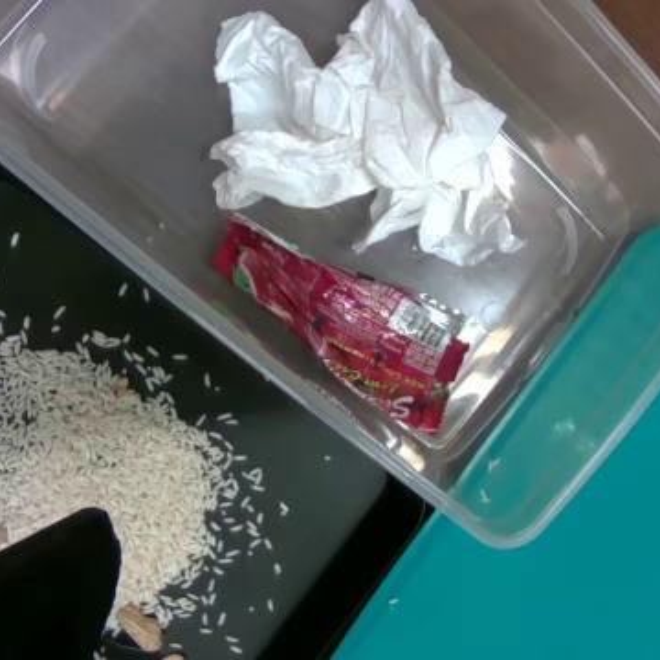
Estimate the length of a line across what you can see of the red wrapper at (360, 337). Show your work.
True span ≈ 11.6 cm
Endpoints: (237, 284), (453, 377)
Span in pixels = √((453 - 237)² + (377 - 284)²) = 235 px
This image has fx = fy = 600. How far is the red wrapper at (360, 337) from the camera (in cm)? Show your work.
Distance = focal length × true span / span in pixels = 600 × 11.6 / 235 = 29.6 cm
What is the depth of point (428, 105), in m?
0.27
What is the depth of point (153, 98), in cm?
28.6
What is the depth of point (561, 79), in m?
0.28
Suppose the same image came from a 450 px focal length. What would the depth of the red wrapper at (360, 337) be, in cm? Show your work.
Distance = focal length × true span / span in pixels = 450 × 11.6 / 235 = 22.2 cm
